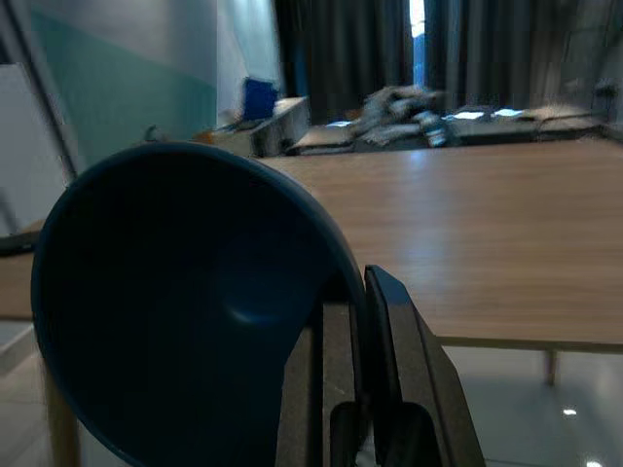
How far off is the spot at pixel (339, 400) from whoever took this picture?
The depth is 6.4 cm.

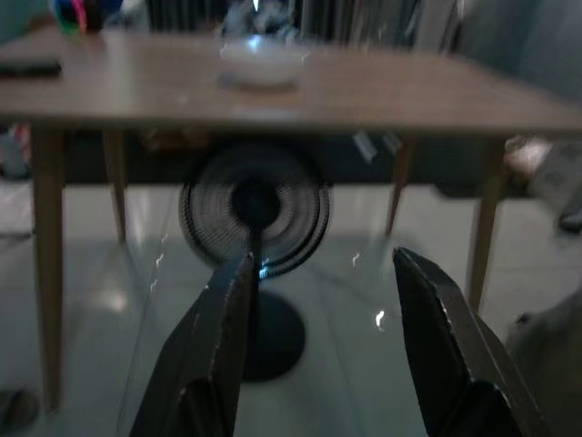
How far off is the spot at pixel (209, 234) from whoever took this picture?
The depth is 81.1 cm.

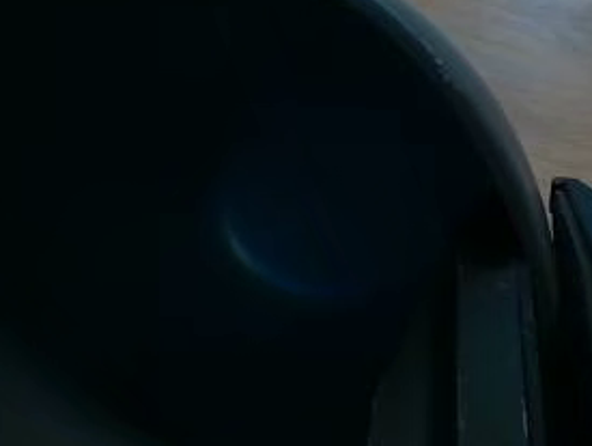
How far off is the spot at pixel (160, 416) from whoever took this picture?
The depth is 14.7 cm.

